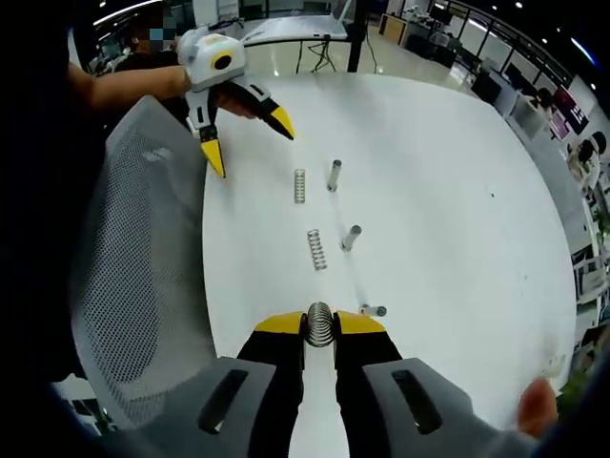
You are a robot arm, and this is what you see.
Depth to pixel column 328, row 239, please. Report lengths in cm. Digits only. 27.0
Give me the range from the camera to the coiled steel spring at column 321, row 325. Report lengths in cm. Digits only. 10.8
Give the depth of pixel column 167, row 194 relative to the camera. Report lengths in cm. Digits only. 24.9
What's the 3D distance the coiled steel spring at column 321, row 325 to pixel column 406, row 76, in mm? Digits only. 3162
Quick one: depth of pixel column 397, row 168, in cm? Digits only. 33.0
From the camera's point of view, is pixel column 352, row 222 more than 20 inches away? no
